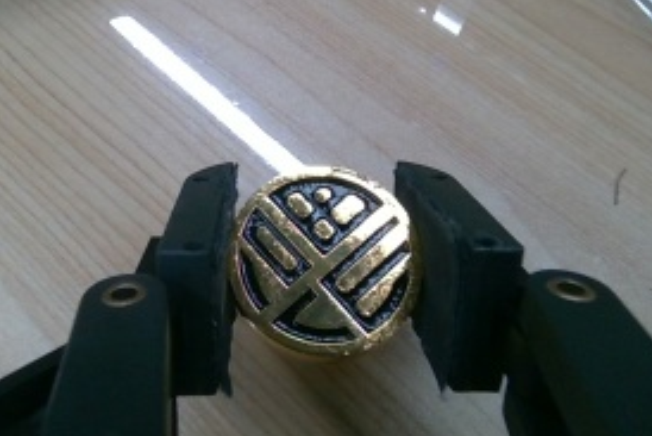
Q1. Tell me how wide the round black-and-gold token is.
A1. 2.6cm wide.

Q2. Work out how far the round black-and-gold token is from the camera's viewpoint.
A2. I'd say 7.1cm.

